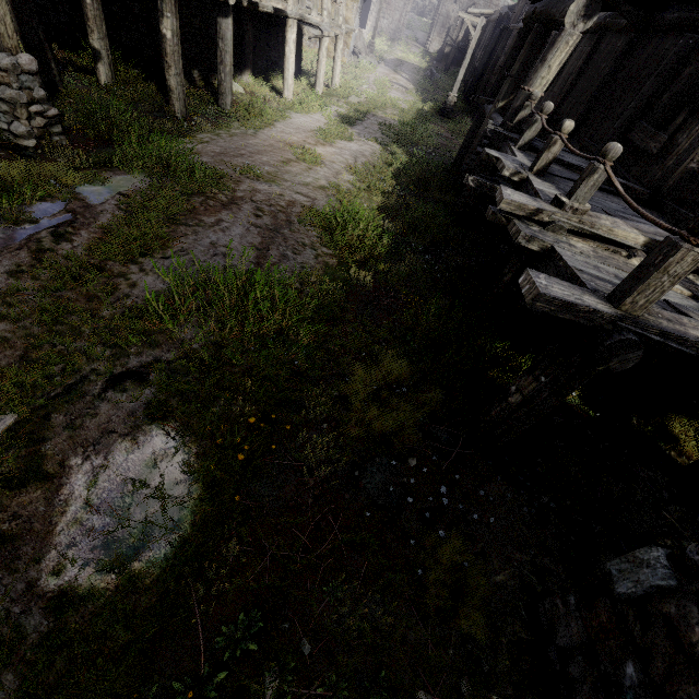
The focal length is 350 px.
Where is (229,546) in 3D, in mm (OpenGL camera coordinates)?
(-821, -1354, -2400)

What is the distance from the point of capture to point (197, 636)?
2.13 meters

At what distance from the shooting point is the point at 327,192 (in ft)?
24.9

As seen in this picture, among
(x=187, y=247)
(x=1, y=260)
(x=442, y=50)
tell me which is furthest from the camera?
(x=442, y=50)

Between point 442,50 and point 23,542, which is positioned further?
point 442,50

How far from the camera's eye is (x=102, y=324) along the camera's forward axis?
11.3 feet

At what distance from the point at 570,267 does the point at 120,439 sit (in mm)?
4196

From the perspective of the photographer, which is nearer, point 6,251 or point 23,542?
point 23,542

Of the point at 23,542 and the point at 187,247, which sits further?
the point at 187,247

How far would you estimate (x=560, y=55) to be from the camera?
6.84 metres

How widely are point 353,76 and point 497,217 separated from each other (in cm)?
2544

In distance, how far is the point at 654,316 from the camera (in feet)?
9.12

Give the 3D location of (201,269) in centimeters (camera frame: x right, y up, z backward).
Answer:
(-173, 94, -409)

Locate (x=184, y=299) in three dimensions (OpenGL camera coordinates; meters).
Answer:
(-1.88, 0.57, -3.98)

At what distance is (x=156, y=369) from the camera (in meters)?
3.10

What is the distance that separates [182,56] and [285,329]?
12.8 m

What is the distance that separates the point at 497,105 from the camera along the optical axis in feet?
30.7

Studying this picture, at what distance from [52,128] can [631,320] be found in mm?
8785

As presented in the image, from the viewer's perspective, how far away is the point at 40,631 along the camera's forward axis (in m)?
1.91

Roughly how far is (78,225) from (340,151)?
7.84 meters

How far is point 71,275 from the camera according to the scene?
384 centimetres

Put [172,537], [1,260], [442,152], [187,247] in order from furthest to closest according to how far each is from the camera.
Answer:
[442,152] → [187,247] → [1,260] → [172,537]

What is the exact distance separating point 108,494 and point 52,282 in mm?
2413
